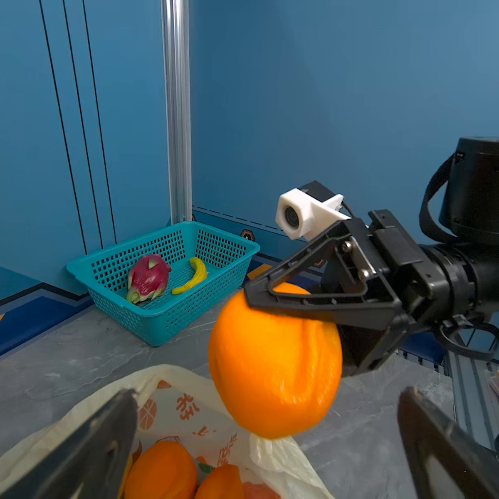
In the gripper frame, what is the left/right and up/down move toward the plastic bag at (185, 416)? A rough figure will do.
9 centimetres left and 20 centimetres down.
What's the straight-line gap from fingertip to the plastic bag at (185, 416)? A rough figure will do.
25 centimetres.
